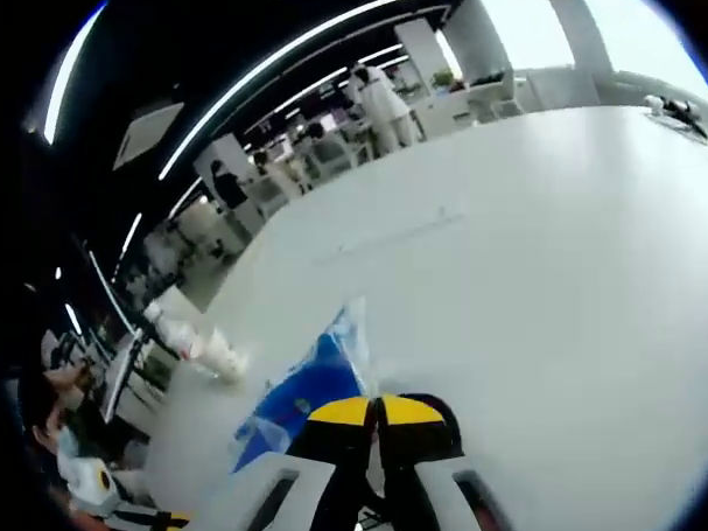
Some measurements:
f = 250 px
the surface at <239, 349> ↔ the surface at <196, 216> distance: 4.32 m.
camera distance the surface at <196, 216> minus the surface at <510, 357>: 3.52 m.
the surface at <251, 230> distance from viewpoint: 3.25 m.
the surface at <239, 349> camera range: 0.40 m.
